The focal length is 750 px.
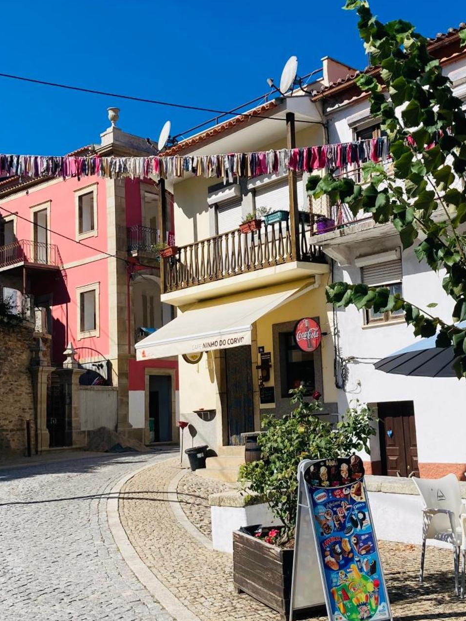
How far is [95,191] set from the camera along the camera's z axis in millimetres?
30591

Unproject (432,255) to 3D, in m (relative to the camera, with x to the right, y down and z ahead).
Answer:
(1.28, -0.35, 4.72)

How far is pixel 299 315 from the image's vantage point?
16.5m

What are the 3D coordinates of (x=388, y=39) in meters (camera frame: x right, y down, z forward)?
(0.98, -1.71, 4.64)

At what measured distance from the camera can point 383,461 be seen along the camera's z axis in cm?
1477

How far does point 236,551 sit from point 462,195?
393 cm

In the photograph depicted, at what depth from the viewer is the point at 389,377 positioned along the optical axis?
1429 centimetres

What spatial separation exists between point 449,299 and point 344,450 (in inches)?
288

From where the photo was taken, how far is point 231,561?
27.6ft

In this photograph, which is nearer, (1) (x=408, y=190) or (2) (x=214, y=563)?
(1) (x=408, y=190)

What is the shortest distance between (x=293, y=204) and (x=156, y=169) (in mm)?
4076

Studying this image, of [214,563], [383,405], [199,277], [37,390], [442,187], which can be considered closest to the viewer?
[442,187]

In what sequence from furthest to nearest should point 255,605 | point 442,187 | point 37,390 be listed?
point 37,390, point 255,605, point 442,187

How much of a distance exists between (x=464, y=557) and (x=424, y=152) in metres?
3.72

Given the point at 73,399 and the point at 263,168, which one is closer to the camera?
the point at 263,168

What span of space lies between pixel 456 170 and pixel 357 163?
27.6 ft

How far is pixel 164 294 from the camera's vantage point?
18.9 metres

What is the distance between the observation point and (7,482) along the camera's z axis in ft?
54.6

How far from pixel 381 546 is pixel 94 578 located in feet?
10.9

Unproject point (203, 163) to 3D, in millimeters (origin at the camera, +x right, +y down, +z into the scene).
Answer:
(-484, -2401, 12239)

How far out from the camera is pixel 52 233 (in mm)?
32236

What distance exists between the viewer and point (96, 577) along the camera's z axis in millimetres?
7725

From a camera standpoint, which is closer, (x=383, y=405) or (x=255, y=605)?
(x=255, y=605)
